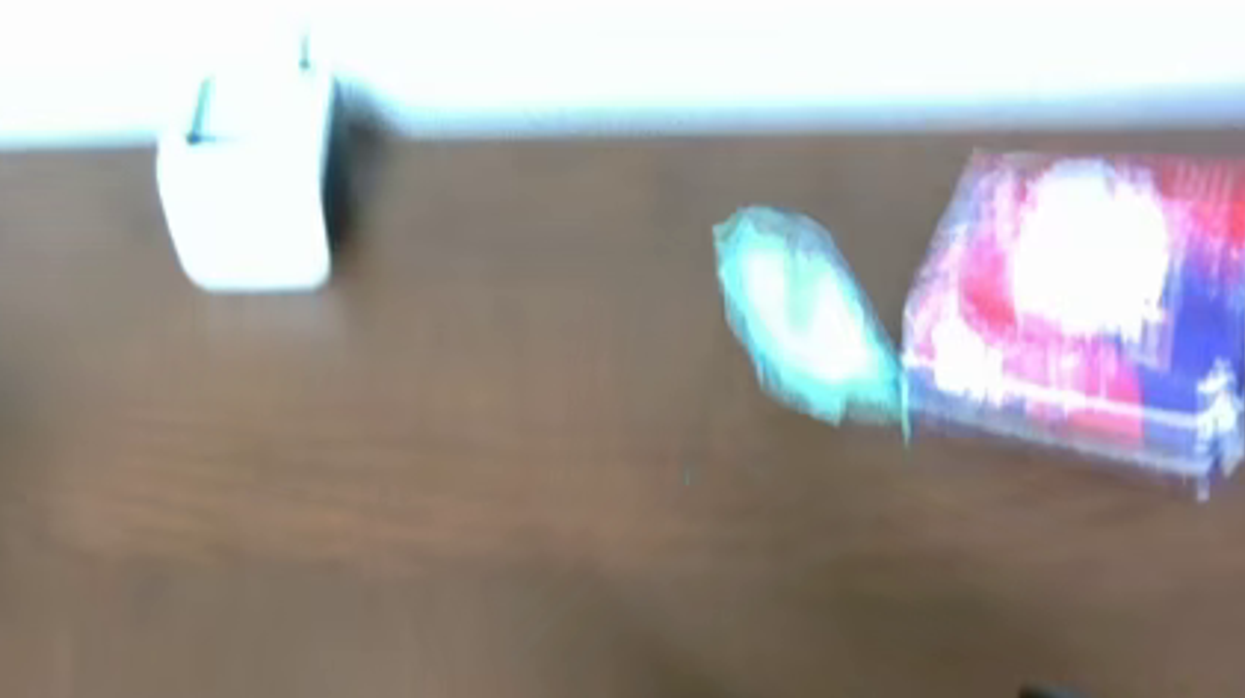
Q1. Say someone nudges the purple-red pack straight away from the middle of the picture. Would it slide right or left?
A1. right

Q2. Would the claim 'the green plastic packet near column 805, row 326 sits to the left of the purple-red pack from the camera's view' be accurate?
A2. yes

